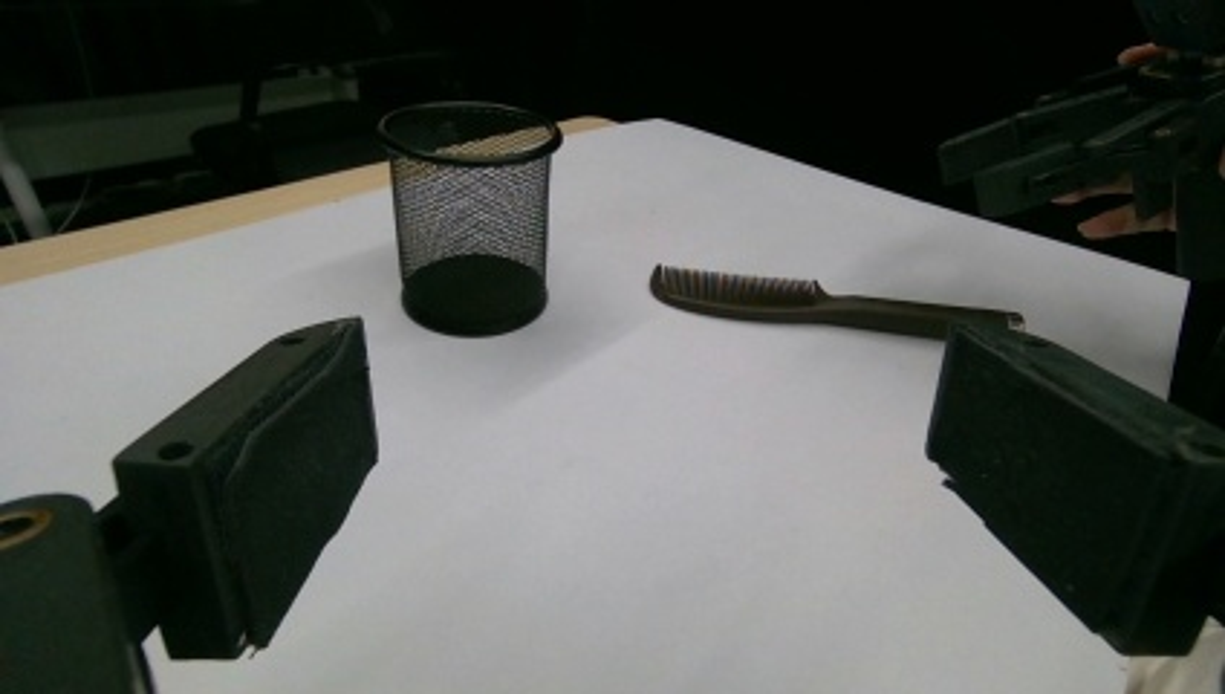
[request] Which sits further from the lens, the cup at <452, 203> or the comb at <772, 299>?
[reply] the comb
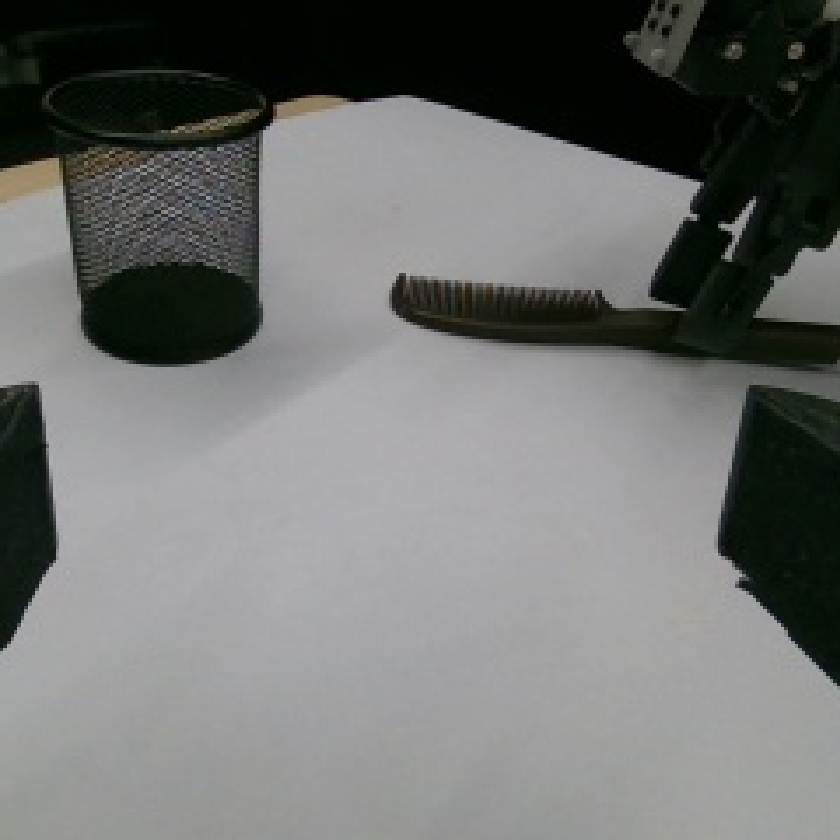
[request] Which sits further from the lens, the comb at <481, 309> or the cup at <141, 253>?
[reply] the comb
